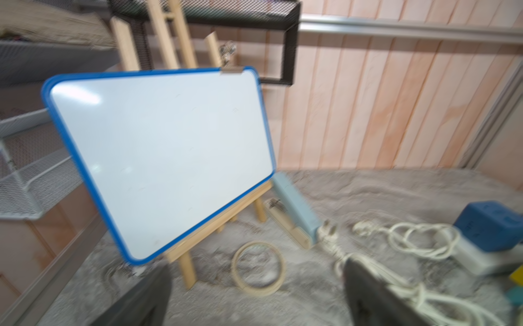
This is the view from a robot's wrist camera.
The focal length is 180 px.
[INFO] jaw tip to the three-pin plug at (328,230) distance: 10.5 inches
